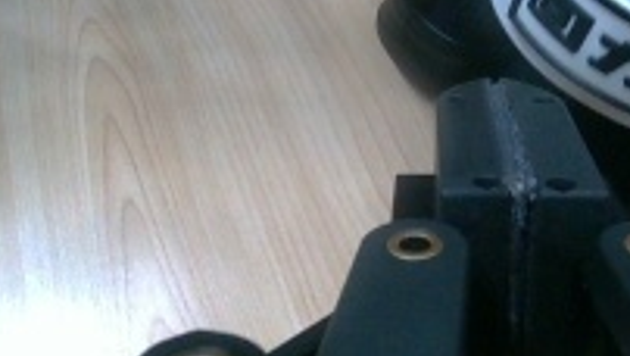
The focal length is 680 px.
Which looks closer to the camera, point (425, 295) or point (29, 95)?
point (425, 295)

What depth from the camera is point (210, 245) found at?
0.32 metres

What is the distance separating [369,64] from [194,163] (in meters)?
0.10

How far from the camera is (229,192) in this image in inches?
13.02

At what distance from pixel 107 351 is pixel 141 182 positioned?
0.252 feet

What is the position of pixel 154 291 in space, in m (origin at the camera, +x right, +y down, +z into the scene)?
(-0.066, 0.047, 0.310)

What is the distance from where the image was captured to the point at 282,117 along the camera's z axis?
351mm

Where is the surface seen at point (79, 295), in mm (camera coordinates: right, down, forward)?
(-97, 48, 311)

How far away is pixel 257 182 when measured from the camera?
1.090 ft

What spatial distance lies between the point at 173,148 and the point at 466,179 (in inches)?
10.78

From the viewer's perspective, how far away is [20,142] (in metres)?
0.35

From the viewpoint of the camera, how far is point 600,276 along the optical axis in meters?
0.07

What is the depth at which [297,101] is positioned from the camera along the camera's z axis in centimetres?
35.4

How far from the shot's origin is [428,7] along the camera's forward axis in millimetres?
301

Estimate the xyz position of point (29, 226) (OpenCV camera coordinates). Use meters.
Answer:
(-0.124, 0.020, 0.328)

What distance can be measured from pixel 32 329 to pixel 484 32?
0.23m

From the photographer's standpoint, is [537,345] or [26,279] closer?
[537,345]

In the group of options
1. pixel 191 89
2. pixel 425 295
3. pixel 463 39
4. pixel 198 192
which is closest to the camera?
pixel 425 295

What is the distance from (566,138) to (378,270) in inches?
1.50

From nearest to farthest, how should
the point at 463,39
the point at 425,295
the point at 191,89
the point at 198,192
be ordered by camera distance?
the point at 425,295, the point at 463,39, the point at 198,192, the point at 191,89

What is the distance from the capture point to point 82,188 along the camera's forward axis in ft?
1.10

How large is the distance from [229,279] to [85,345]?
0.06m

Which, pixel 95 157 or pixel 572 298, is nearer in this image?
pixel 572 298
